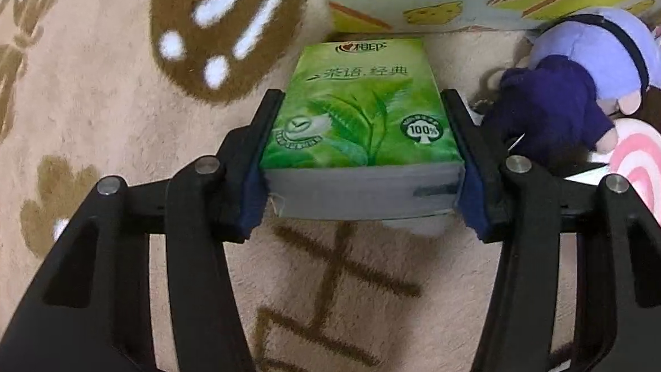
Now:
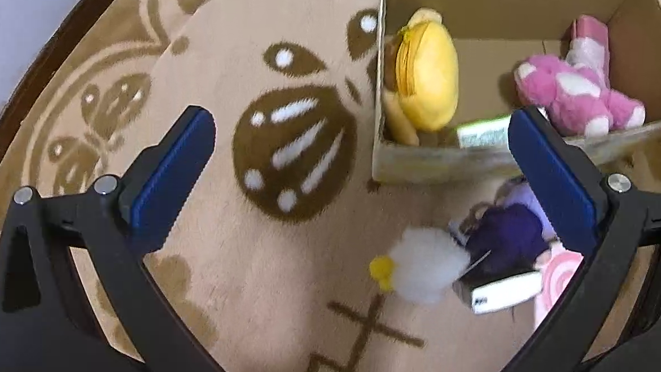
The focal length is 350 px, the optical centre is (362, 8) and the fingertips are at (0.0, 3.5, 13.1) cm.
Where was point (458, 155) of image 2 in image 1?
out of view
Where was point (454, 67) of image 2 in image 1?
out of view
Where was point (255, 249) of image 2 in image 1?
[175, 148]
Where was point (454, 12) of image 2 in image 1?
out of view
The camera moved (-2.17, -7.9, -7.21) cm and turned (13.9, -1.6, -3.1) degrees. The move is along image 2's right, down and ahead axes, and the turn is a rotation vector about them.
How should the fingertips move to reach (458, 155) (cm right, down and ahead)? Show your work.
In image 1: out of view, so can't triangulate
Estimated depth: about 16.6 cm
Right of the camera: about 5.0 cm
Down from the camera: about 7.7 cm
Offset = (right, down, depth) - fingertips = (5.0, 7.7, 16.6) - (0.0, 3.5, 13.1) = (5.0, 4.2, 3.5) cm
If I closed now, would that point be between the fingertips? no
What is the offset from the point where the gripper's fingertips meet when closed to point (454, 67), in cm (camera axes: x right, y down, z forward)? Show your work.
In image 1: out of view, so can't triangulate
Estimated depth: about 26.4 cm
Right of the camera: about 7.2 cm
Down from the camera: about 4.6 cm
Offset = (right, down, depth) - fingertips = (7.2, 4.6, 26.4) - (0.0, 3.5, 13.1) = (7.2, 1.1, 13.3) cm
If I closed now, would that point be between the fingertips? no
